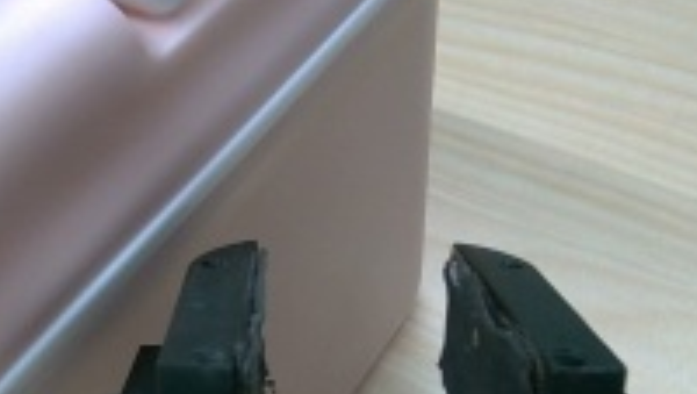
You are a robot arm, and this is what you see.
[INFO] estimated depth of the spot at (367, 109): 5.8 inches
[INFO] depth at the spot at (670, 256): 9.4 inches
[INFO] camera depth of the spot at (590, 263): 9.4 inches
